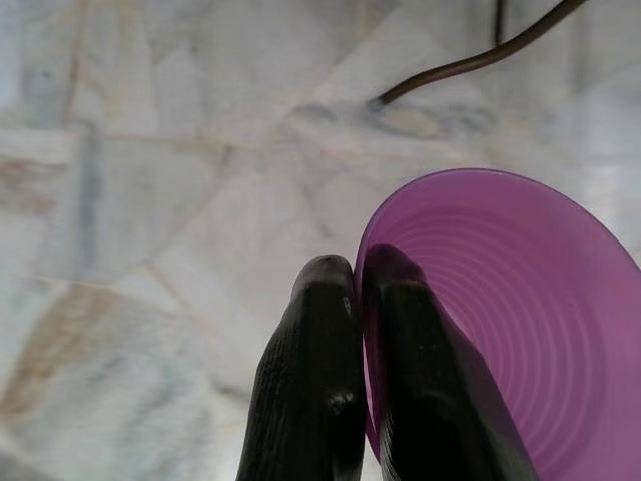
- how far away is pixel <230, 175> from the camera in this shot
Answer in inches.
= 33.3
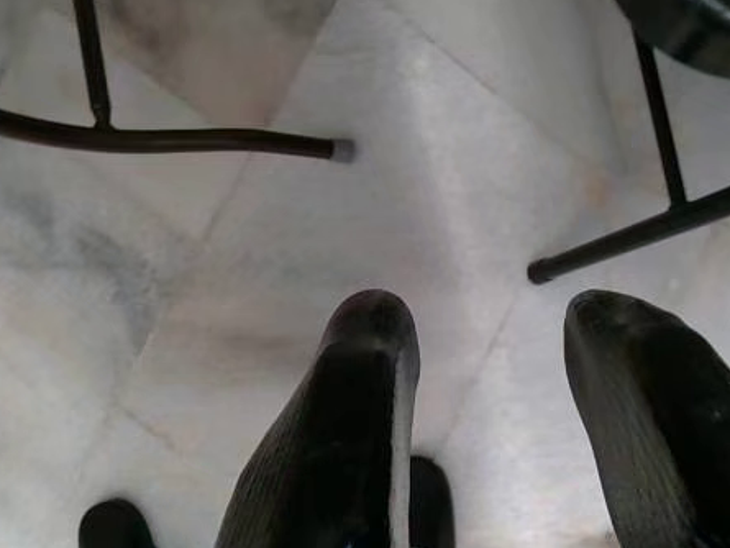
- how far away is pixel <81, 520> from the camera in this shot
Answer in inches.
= 27.4
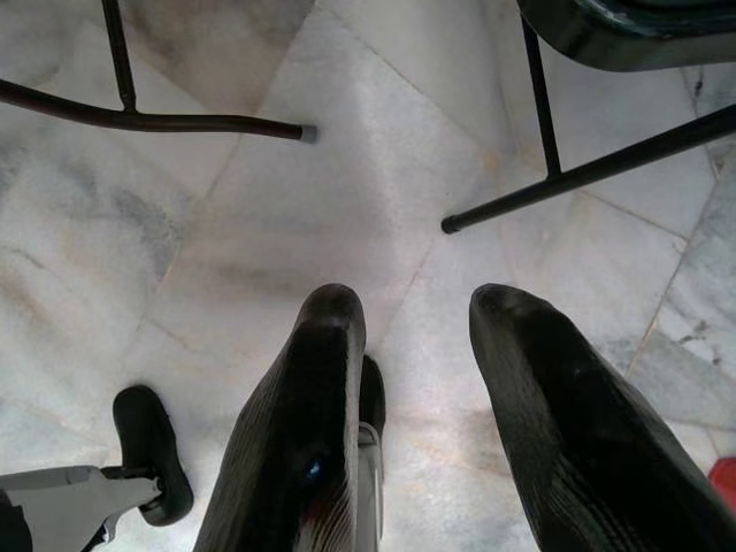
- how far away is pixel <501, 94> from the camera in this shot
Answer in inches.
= 26.7
